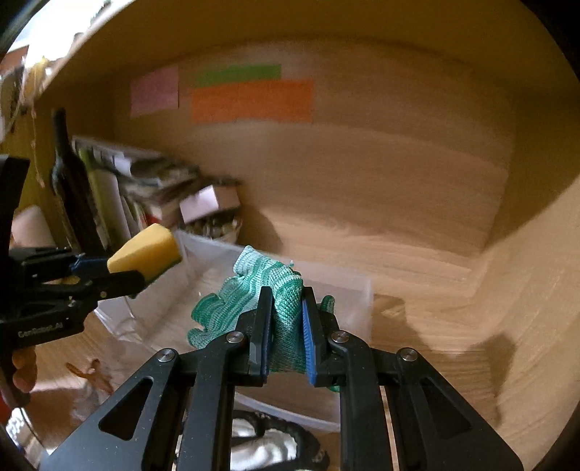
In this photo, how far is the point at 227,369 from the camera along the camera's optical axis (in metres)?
0.06

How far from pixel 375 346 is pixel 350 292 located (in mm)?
74

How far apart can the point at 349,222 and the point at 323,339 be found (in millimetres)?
280

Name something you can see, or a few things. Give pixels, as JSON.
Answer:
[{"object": "green glove", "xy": [254, 290]}]

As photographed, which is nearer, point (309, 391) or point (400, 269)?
point (309, 391)

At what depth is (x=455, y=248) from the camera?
28.8cm

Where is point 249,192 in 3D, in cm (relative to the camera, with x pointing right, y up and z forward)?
(-5.7, 7.9, 36.3)

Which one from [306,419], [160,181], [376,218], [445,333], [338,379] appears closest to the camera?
[338,379]

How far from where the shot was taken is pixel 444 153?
23.1 centimetres

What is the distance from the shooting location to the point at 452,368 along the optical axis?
0.593 ft

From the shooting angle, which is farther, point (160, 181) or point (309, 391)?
point (160, 181)

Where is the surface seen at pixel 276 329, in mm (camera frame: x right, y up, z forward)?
(-4, -43, 101)

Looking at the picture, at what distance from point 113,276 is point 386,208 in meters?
0.34

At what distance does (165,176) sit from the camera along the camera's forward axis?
0.999 ft

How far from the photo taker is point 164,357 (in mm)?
65

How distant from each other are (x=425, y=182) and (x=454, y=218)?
0.08 m

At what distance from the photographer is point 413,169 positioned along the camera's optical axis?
10.27 inches

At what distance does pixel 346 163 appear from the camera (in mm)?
292
